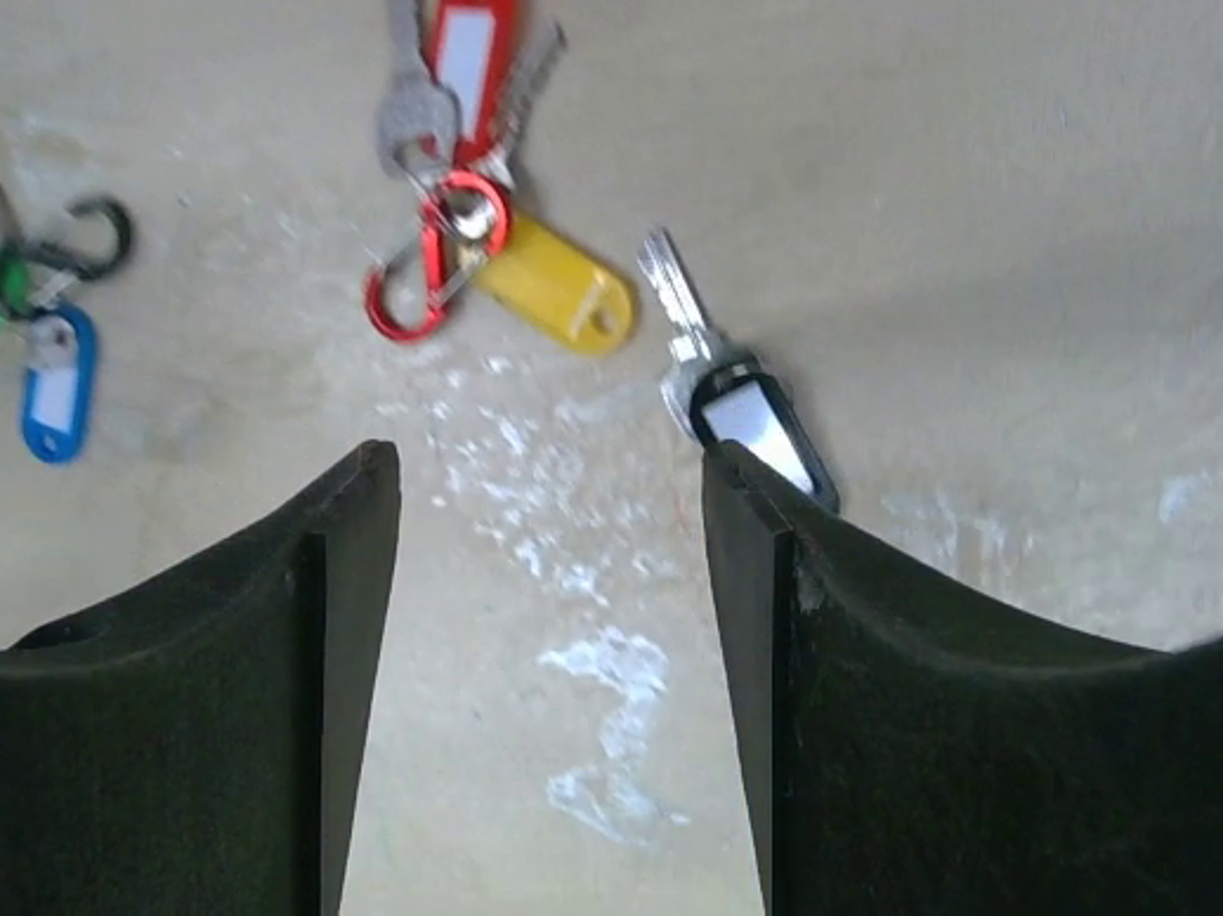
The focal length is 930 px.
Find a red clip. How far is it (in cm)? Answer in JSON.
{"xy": [437, 225], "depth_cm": 23.1}
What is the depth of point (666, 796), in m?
0.238
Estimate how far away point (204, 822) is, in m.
0.068
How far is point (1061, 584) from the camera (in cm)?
20.5
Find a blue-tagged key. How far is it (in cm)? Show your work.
Pixel: (60, 338)
Edges: (55, 463), (64, 303)
Span in the image = sqrt((64 - 55)**2 + (463 - 303)**2) = 160 px
True span ~ 4.9 cm
Distance = focal length * true span / span in the image = 930 * 4.9 / 160 = 28.5 cm
